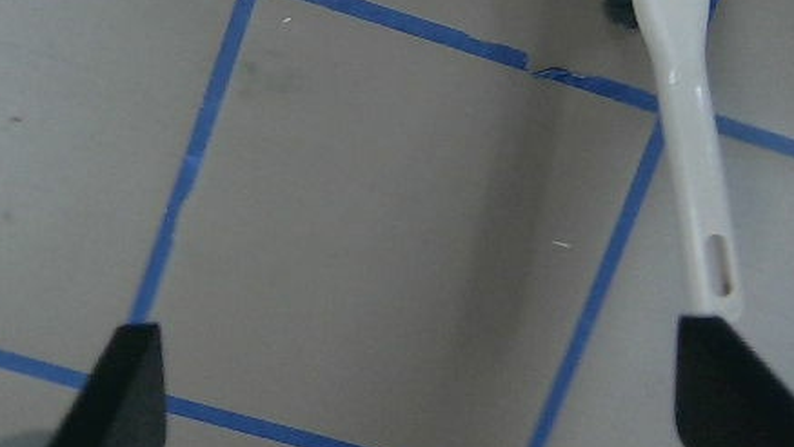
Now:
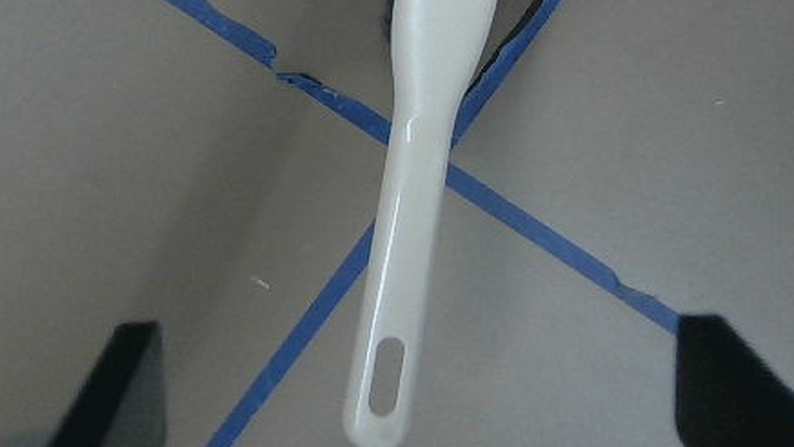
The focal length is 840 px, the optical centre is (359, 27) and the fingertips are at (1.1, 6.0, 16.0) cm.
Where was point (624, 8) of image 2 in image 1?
out of view
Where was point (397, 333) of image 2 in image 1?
[716, 231]
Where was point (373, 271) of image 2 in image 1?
[679, 194]
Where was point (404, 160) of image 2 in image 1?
[676, 101]
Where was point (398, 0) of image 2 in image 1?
out of view
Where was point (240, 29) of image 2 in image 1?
[497, 48]
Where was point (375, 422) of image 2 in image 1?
[721, 303]
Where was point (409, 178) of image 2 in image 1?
[685, 114]
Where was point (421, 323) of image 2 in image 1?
[730, 220]
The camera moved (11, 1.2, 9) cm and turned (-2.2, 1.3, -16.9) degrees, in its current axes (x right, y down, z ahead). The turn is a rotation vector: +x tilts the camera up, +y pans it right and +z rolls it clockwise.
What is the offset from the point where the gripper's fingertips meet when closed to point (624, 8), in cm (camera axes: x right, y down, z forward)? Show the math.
Same point in image 1: out of view, so can't triangulate
Estimated depth ~ 36.7 cm
Right of the camera = (x - centre x) * depth / focal length = (624 - 359) * 36.7 / 840 = 11.6 cm
Down from the camera = (y - centre y) * depth / focal length = (8 - 27) * 36.7 / 840 = -0.8 cm
Offset = (right, down, depth) - fingertips = (11.6, -0.8, 36.7) - (1.1, 6.0, 16.0) = (10.5, -6.8, 20.7) cm
Between the fingers? no
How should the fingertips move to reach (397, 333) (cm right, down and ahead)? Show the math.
Same point in image 1: (716, 231)
Lens distortion: small
Corrected for the turn = (716, 231) rotated by (2.2, -1.3, 16.9) degrees = (622, 286)
Shift in x = 622 - 397 = 225 px
Pixels from centre = 622 - 359 = 263 px
Depth = (focal length * move right - pixels from centre * move ahead) / shift = (840 * 11 - 263 * 9) / 225 = (9240 - 2367) / 225 = 6873 / 225 = 30.5 cm
Right of the camera = (x - centre x) * depth / focal length = (397 - 359) * 30.5 / 840 = 1.4 cm
Down from the camera = (y - centre y) * depth / focal length = (333 - 27) * 30.5 / 840 = 11.1 cm
Offset = (right, down, depth) - fingertips = (1.4, 11.1, 30.5) - (1.1, 6.0, 16.0) = (0.3, 5.1, 14.5) cm
Between the fingers? no
